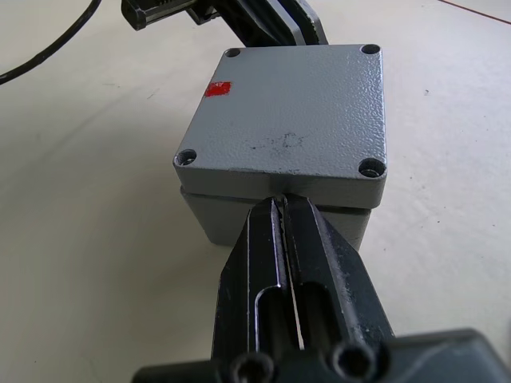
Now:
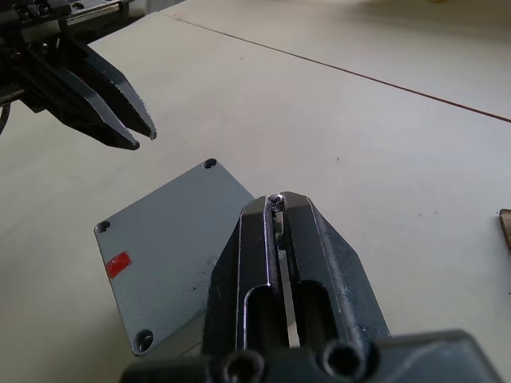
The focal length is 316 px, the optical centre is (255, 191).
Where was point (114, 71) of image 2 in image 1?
out of view
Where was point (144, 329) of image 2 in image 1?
moved
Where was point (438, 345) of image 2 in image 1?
on the gripper
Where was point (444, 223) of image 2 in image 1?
out of view
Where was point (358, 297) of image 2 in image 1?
on the gripper
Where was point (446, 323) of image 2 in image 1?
out of view
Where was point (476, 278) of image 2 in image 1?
out of view
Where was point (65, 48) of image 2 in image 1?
out of view
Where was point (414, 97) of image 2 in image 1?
out of view
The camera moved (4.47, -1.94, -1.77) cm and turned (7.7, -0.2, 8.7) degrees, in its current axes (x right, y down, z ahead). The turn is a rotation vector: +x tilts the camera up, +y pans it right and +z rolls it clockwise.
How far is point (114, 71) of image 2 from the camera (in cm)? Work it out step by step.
In image 1: out of view, so can't triangulate
Depth ≈ 15.9 cm
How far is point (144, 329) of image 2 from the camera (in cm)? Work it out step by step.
In image 1: it moved, so can't triangulate
Depth ≈ 11.0 cm
